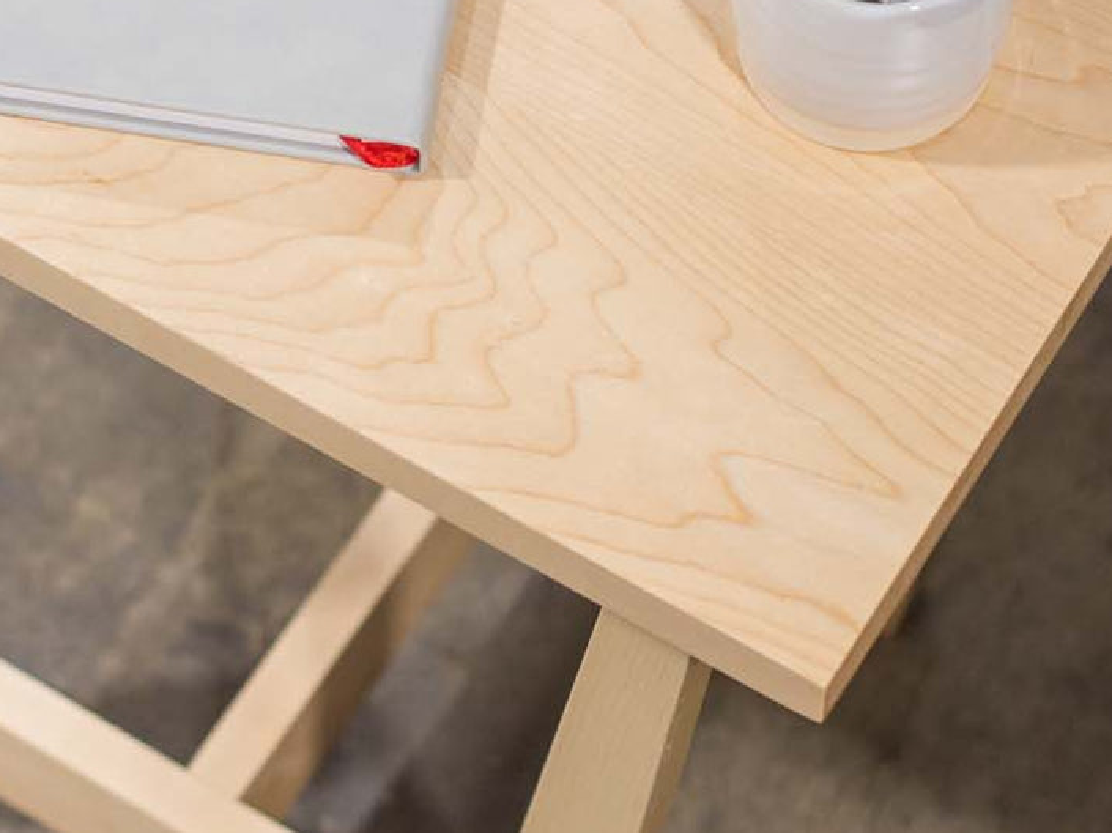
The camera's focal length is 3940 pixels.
Can you estimate how long the white ceramic pot at (867, 41) is?
[A] 0.3 feet
[B] 1.2 feet
[C] 0.6 feet
[D] 0.1 feet
[A]
